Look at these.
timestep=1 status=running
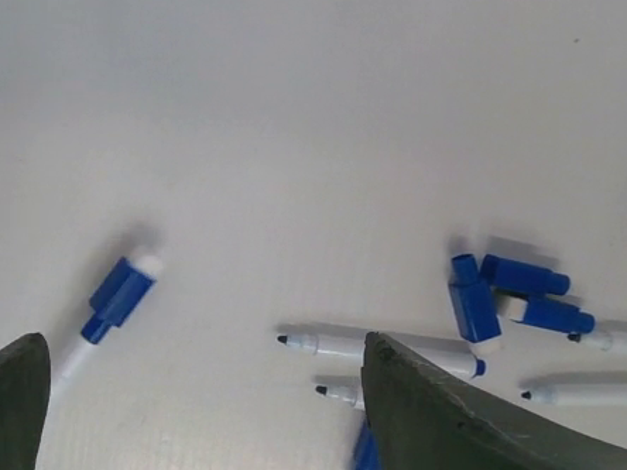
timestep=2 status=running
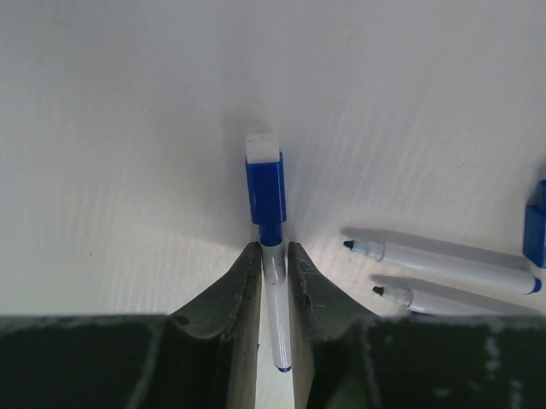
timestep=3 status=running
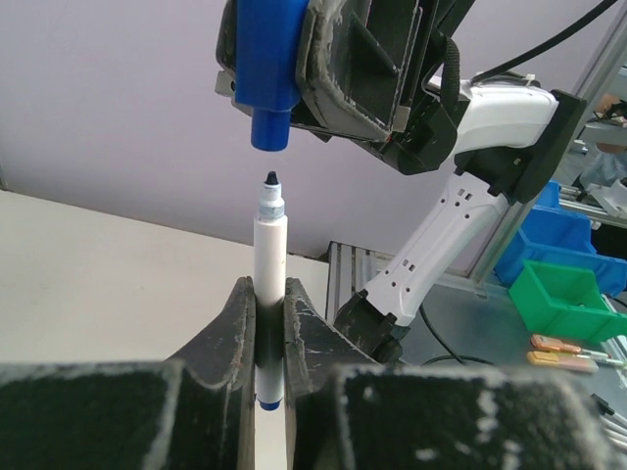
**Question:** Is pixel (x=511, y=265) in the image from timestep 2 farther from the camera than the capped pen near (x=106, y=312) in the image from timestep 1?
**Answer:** No

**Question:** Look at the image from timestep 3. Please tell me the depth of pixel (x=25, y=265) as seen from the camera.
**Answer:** 65.7 centimeters

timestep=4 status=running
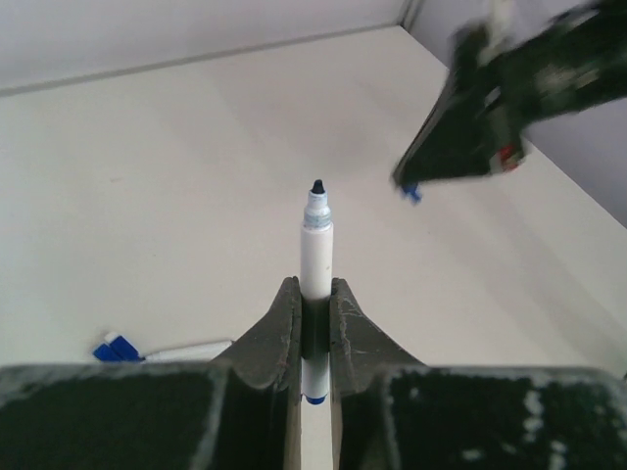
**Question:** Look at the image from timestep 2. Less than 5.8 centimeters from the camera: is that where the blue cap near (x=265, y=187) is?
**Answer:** No

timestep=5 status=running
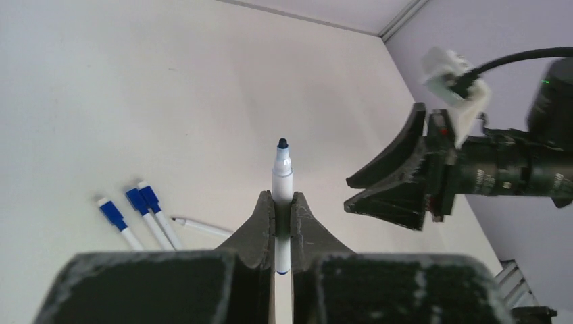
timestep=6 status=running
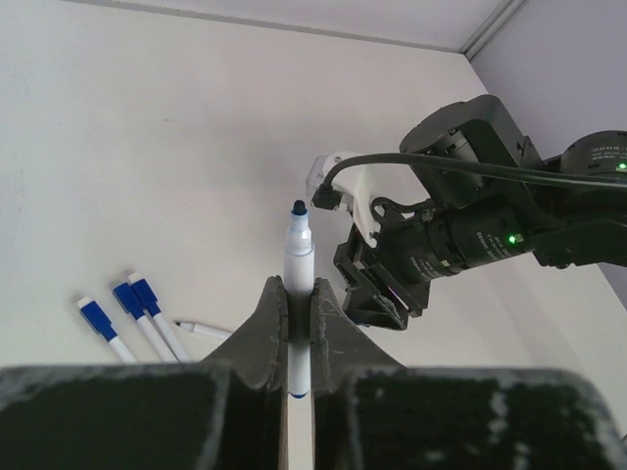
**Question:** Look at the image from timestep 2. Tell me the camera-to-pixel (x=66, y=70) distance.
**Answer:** 12.2 centimeters

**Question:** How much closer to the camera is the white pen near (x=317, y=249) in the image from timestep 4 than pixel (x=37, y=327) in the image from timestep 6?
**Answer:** 20.5 centimeters

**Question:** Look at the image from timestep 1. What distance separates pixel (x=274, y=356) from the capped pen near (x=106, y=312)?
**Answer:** 7.1 centimeters

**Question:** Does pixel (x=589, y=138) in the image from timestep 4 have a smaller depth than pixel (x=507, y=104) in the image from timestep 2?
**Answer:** No

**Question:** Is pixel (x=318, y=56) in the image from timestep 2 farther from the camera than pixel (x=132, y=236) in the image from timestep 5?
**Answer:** No

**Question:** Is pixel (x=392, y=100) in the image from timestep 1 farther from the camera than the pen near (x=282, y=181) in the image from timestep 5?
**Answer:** Yes

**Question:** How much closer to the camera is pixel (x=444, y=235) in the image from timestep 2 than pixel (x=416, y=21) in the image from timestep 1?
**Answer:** 10.0 centimeters

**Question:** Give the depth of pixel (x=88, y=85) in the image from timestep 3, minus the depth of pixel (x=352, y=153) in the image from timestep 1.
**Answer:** 47.1 centimeters

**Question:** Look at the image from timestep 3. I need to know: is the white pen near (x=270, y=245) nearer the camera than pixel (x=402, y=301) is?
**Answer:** Yes

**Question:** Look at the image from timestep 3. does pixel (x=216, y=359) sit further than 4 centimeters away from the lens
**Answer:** Yes

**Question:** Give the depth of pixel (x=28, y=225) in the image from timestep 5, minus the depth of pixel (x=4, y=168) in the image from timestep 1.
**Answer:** 6.2 centimeters

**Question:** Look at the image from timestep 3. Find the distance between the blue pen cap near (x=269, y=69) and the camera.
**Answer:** 8.3 centimeters

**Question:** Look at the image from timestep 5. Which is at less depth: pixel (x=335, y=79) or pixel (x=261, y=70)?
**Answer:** Pixel (x=261, y=70)

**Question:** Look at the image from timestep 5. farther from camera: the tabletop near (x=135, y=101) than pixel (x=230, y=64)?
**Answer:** No

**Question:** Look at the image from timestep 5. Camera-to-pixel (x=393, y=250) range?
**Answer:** 52.5 centimeters

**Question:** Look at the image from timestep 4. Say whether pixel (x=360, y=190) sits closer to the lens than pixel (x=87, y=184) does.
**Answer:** No

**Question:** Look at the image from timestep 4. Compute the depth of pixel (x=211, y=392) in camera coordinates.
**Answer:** 3.4 centimeters

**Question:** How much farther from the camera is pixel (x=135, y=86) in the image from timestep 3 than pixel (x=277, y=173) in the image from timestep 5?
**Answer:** 60.1 centimeters

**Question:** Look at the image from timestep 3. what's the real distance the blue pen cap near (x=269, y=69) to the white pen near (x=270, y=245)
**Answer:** 4.7 centimeters

